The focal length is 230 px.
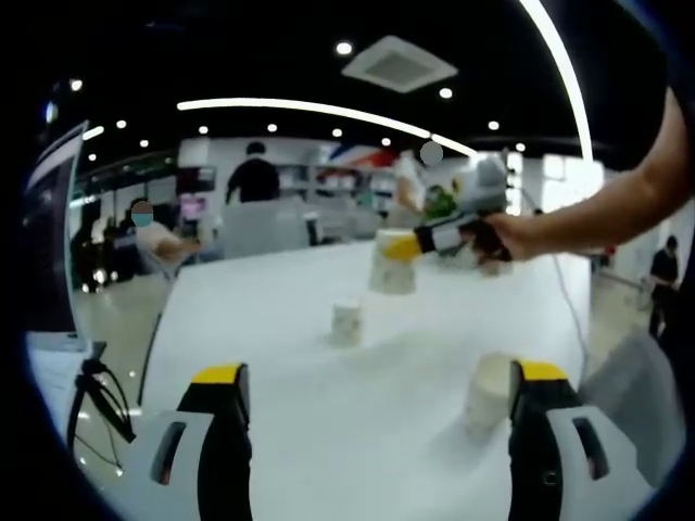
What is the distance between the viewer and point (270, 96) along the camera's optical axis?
2839 mm

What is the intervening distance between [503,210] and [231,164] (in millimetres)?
5339

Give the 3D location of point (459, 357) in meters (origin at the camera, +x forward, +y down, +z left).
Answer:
(0.381, 0.167, -0.166)

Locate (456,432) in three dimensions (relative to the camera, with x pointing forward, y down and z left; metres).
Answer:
(0.226, 0.213, -0.111)

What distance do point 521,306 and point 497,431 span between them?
18.06 inches

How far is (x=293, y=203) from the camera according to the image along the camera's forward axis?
1135 millimetres

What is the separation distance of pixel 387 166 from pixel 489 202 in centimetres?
669.8

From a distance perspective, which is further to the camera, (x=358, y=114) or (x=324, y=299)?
(x=358, y=114)

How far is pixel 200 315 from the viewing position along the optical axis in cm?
46.1

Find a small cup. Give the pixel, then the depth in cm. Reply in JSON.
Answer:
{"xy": [345, 322], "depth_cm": 40.5}

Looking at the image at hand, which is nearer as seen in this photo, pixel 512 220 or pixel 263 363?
pixel 512 220

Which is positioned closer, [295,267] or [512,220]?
[512,220]

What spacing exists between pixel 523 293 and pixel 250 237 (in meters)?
1.183

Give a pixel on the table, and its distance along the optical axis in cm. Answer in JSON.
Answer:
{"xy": [326, 402], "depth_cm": 28.2}

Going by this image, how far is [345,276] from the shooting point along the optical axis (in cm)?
79.1

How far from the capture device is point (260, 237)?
41.02 inches

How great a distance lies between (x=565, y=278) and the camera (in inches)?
32.19

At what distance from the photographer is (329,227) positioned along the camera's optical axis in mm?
3046

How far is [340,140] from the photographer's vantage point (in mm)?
5402
